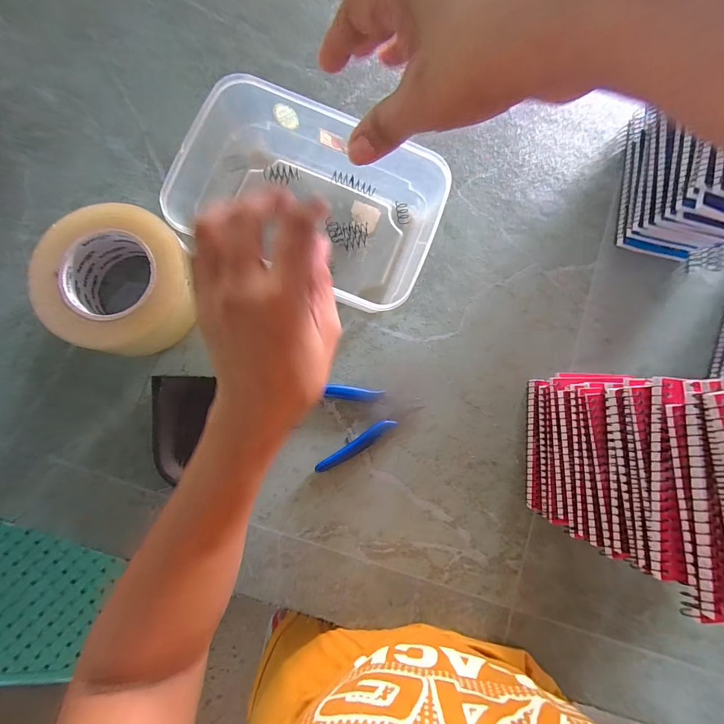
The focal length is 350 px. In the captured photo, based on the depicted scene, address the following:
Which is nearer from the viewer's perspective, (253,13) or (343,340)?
(343,340)

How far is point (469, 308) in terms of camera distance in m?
0.389

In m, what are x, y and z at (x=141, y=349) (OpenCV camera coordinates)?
(-0.212, -0.012, 0.340)

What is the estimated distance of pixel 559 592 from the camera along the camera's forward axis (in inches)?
14.12

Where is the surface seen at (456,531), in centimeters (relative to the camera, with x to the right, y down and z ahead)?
(9.5, 17.2, 35.8)

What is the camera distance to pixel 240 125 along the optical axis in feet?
1.202

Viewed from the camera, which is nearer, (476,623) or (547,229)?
(476,623)

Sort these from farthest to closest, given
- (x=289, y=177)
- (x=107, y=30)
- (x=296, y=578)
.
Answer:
(x=107, y=30), (x=289, y=177), (x=296, y=578)

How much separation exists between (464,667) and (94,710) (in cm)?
23.0

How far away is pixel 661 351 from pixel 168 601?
516 mm

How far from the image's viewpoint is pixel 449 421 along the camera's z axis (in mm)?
371

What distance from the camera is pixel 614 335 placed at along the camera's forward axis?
397 mm

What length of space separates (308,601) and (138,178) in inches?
18.78

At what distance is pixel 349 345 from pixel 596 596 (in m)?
0.360

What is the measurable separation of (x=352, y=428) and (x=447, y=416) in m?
0.100

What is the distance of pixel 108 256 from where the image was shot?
37.5 centimetres

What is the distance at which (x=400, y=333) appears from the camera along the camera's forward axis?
1.248 feet

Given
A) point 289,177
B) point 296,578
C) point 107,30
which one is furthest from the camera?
point 107,30

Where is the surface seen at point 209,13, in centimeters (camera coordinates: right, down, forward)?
(-18.3, -41.7, 42.4)

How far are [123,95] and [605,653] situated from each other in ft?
2.613

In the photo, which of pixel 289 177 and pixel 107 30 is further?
pixel 107 30

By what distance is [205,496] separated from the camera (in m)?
0.206

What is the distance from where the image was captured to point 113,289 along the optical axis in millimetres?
394
